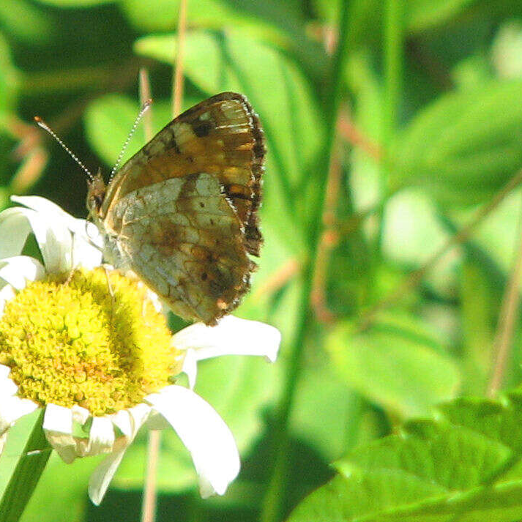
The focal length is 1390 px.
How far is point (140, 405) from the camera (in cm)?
12.0
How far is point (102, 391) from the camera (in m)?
0.118
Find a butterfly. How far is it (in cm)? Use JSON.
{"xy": [189, 209], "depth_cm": 13.2}
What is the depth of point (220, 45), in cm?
15.7
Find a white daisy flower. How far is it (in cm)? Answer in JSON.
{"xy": [86, 352], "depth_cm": 11.9}
